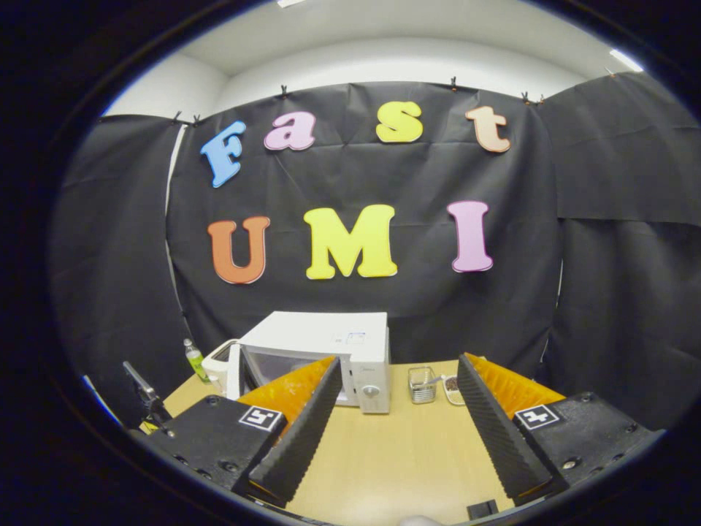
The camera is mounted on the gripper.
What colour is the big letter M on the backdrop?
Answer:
Yellow
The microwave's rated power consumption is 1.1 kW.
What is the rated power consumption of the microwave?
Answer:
1.1 kW
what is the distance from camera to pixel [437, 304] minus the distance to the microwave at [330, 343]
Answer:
27.0cm
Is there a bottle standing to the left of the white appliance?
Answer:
Yes, there is.
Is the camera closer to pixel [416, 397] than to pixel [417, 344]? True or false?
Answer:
true
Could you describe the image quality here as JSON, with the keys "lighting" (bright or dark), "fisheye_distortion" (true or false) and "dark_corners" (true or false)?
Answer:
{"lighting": "bright", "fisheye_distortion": true, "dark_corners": true}
